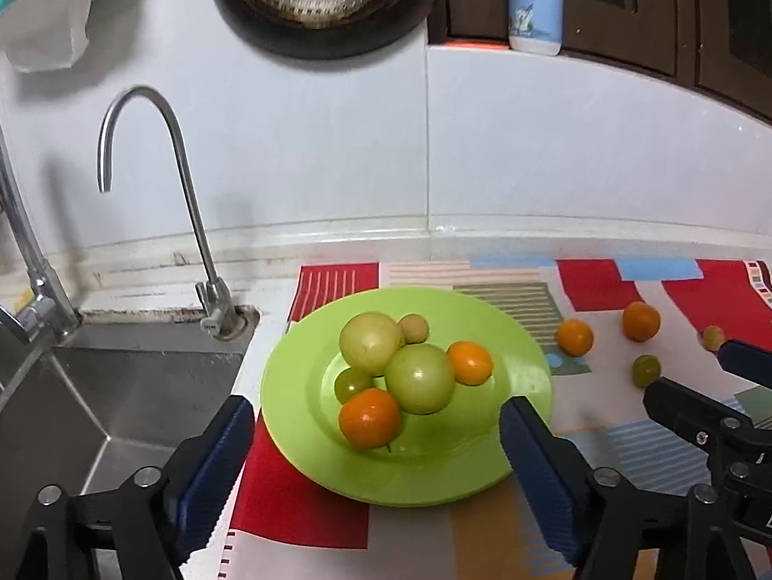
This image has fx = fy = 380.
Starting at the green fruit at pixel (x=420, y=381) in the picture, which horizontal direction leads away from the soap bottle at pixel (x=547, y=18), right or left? left
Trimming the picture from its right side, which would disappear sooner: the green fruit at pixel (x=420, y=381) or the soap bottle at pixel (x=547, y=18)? the soap bottle
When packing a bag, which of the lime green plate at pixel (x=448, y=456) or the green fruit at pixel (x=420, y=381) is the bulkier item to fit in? the lime green plate
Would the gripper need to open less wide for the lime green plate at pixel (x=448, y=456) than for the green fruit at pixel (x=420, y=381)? no
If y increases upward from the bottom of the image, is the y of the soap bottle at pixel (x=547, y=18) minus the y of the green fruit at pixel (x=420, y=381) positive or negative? positive
